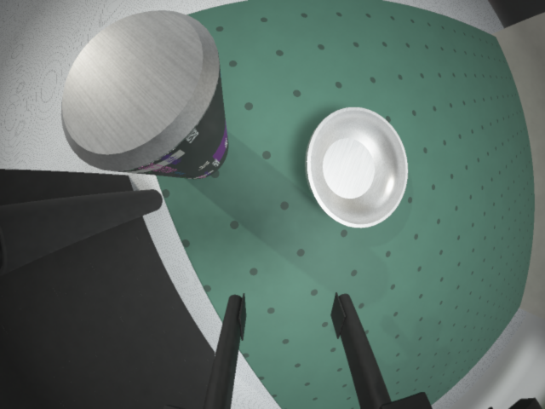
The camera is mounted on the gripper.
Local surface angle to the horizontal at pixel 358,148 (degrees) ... 0
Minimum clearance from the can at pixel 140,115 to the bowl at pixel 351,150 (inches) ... 2.3
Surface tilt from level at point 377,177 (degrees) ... 24
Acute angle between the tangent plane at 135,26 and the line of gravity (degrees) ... 90
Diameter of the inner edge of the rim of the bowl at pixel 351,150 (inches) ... 3.8
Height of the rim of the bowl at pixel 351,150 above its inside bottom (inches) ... 1.0
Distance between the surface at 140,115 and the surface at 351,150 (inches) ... 7.3
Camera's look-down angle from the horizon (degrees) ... 79
